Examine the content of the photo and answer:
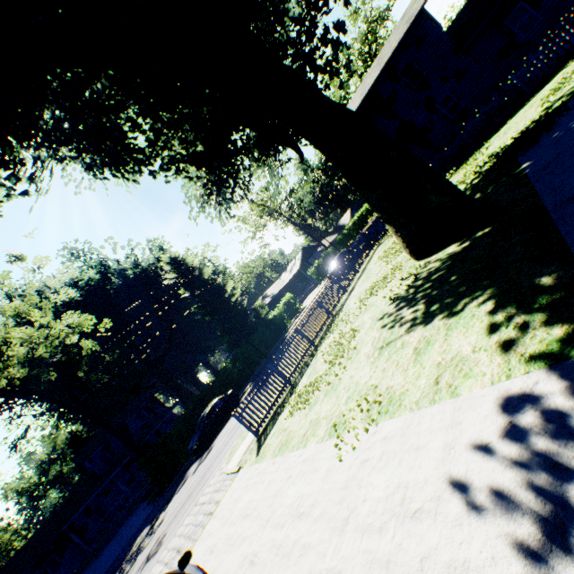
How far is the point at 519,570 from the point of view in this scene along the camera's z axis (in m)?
2.06

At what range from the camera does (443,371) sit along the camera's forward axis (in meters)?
4.39

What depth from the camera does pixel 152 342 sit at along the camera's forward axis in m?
56.3

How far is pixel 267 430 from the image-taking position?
1011 centimetres

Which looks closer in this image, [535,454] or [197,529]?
[535,454]

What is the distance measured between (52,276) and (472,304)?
2709cm

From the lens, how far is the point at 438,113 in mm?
20719

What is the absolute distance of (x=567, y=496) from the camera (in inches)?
84.3

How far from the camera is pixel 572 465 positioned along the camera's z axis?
88.6 inches

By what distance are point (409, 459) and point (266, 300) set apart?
158ft

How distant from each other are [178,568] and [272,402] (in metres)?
7.11

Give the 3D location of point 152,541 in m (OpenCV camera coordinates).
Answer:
(-5.97, 11.25, 12.70)

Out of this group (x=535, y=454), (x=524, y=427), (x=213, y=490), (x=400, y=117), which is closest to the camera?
(x=535, y=454)

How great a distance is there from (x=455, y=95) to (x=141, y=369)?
6497cm

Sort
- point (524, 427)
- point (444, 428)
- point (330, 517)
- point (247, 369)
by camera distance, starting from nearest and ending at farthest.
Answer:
point (524, 427), point (444, 428), point (330, 517), point (247, 369)

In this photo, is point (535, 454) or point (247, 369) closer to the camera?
point (535, 454)

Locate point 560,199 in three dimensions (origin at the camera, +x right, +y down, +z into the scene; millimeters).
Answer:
(4910, -1572, 5160)

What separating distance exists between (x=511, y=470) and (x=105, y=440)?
44.4 meters

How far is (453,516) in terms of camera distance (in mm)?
2725

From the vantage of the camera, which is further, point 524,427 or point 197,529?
point 197,529

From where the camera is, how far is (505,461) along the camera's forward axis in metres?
2.69

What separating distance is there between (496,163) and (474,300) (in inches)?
320

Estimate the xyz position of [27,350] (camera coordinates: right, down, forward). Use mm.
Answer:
(-20242, 4929, 22375)
